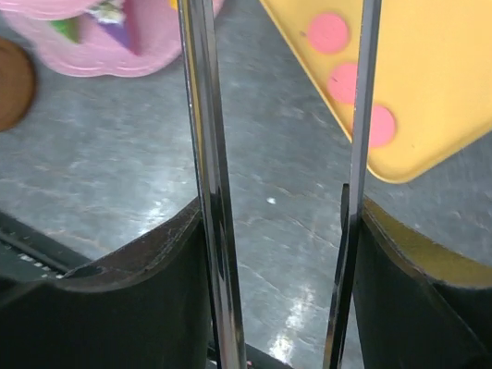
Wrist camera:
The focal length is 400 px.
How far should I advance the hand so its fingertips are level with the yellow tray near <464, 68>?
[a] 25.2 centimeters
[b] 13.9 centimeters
a
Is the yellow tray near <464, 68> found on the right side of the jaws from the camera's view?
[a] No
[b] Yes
b
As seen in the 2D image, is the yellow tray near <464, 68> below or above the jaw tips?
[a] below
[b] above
b
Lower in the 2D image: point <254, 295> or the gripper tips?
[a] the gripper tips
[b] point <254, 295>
b
